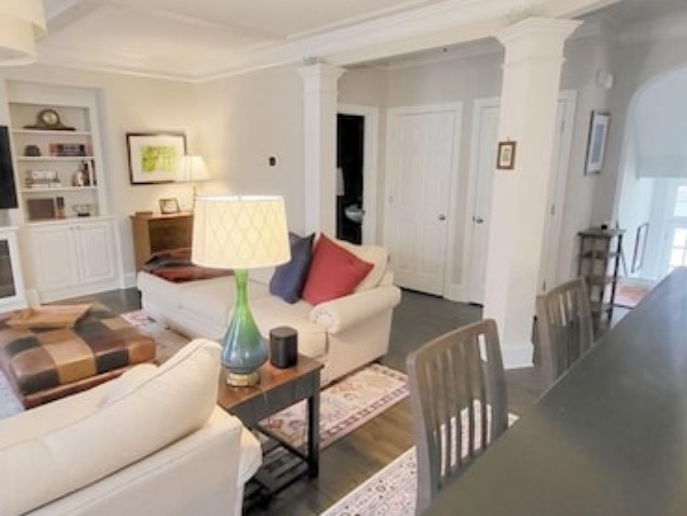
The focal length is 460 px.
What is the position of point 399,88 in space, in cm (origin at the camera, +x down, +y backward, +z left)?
(-182, -497, -55)

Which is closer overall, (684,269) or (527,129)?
(684,269)

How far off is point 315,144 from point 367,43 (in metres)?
0.95

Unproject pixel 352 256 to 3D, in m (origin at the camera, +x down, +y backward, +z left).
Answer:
(-0.02, -3.15, -0.04)

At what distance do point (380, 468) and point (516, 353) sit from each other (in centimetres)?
159

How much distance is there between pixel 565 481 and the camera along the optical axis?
2.63ft

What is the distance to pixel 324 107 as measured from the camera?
4.12 m

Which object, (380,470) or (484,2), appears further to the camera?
(484,2)

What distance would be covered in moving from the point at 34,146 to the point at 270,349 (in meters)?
4.18

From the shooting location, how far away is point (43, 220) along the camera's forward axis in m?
4.51

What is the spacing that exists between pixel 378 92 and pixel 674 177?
11.9 feet

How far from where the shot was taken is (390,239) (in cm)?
536

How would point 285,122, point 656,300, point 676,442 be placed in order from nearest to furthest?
point 676,442 → point 656,300 → point 285,122

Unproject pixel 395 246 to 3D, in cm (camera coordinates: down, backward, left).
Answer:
(-13, -532, -55)

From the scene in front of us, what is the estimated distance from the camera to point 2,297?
4.08m

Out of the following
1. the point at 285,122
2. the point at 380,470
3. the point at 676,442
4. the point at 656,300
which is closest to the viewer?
the point at 676,442

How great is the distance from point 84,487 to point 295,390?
38.4 inches

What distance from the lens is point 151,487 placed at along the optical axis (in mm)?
1163

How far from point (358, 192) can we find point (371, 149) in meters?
0.94

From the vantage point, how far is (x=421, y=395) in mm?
1132

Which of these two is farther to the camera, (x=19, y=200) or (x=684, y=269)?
(x=19, y=200)

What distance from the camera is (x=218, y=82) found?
5.10 meters

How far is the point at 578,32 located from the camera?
386 cm
